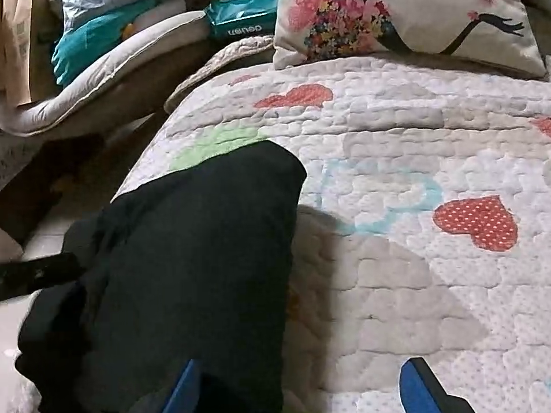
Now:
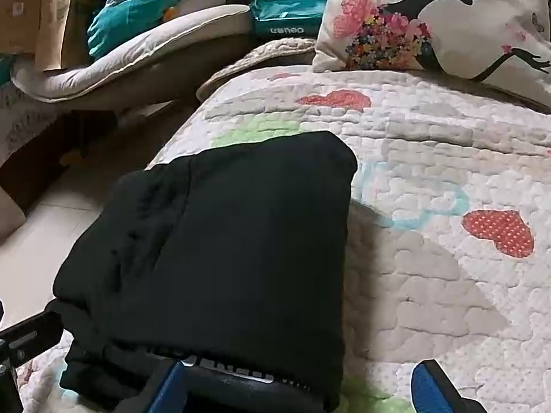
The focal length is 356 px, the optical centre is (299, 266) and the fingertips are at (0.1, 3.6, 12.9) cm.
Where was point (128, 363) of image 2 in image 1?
[96, 403]
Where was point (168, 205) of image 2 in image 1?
[113, 247]
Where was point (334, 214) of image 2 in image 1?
[276, 233]
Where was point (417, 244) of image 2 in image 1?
[381, 250]
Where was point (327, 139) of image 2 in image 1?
[269, 150]
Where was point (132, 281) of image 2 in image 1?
[87, 327]
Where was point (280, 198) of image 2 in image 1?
[212, 229]
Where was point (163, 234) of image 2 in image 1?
[108, 281]
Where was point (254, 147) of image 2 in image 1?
[190, 173]
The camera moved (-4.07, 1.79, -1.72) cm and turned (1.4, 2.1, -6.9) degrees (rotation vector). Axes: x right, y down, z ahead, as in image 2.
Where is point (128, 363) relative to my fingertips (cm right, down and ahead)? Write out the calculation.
In image 1: (96, 403)
Lens distortion: too large to triangulate
Depth ≈ 15.1 cm
Right of the camera ≈ -8.1 cm
Down from the camera ≈ 4.6 cm
Offset = (right, down, depth) - fingertips = (-8.1, 4.6, 15.1) - (0.1, 3.6, 12.9) = (-8.2, 1.0, 2.2) cm
Is that point where the fingertips would close? no
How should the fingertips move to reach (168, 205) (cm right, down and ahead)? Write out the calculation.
In image 1: (113, 247)
Lens distortion: too large to triangulate
Depth ≈ 22.1 cm
Right of the camera ≈ -8.6 cm
Down from the camera ≈ -4.0 cm
Offset = (right, down, depth) - fingertips = (-8.6, -4.0, 22.1) - (0.1, 3.6, 12.9) = (-8.7, -7.6, 9.2) cm
Is that point where the fingertips would close? no
